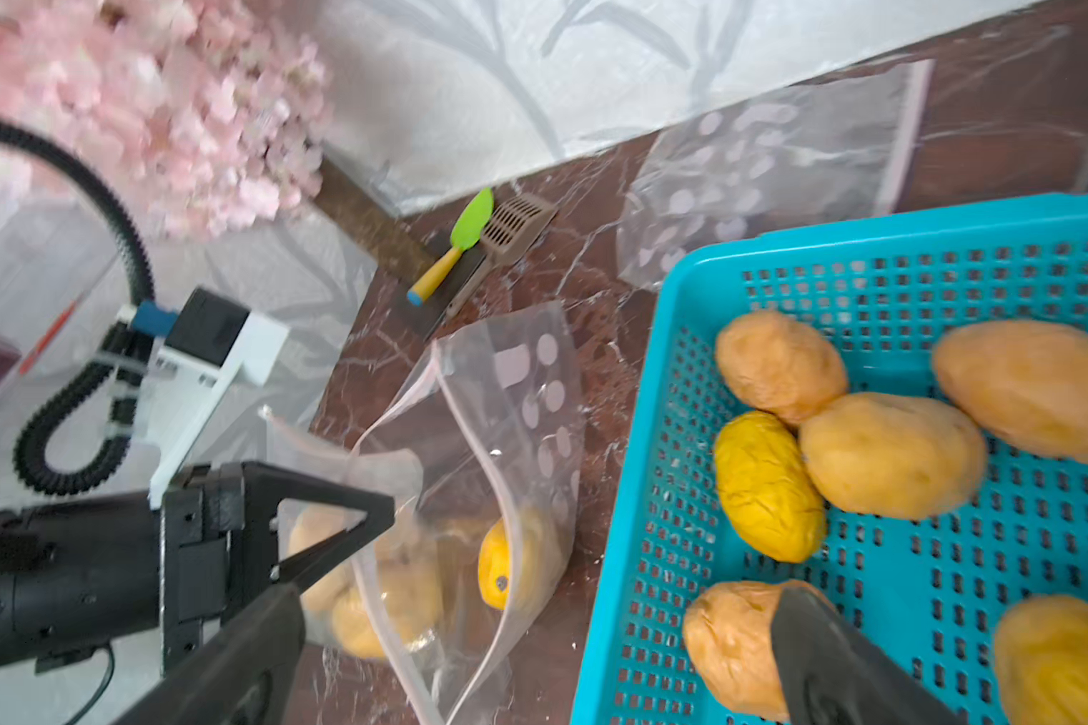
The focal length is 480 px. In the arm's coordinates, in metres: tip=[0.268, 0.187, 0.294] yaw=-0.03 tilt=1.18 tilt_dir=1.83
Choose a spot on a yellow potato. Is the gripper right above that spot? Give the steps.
Yellow potato: at (894, 452)
Going straight down, the gripper lands at: (812, 679)
Offset right in the picture ~ 0.079 m
Offset up in the picture ~ 0.091 m
Picture right, in the arm's axes = (cos(yaw), sin(yaw)) = (cos(-0.03), sin(-0.03)) = (1.000, -0.030)
Picture up, in the arm's axes = (-sin(yaw), cos(yaw)) = (0.030, 1.000)
Move = offset right * picture right + offset up * picture up = 0.079 * (1.000, -0.030) + 0.091 * (0.030, 1.000) = (0.082, 0.089) m
Target = tip + move = (0.268, 0.187) + (0.082, 0.089) = (0.350, 0.276) m
Length of the move = sqrt(0.082**2 + 0.089**2) = 0.121 m
Lined up (within 0.02 m)? 0.121 >= 0.02, so no
